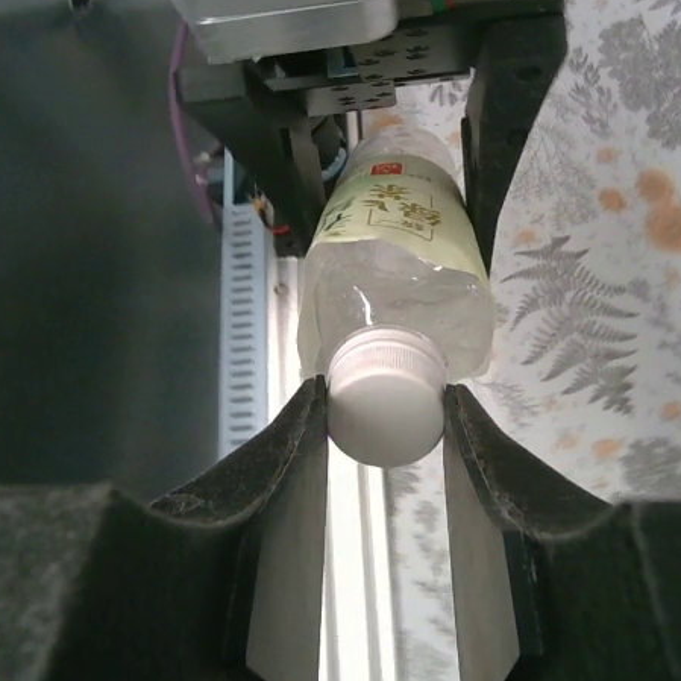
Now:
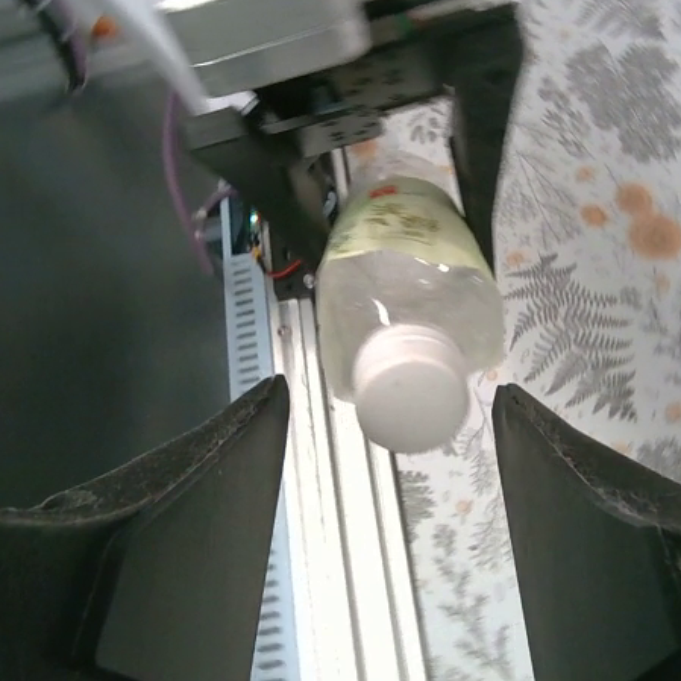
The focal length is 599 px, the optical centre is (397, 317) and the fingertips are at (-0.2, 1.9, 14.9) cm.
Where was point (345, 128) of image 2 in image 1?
[356, 94]
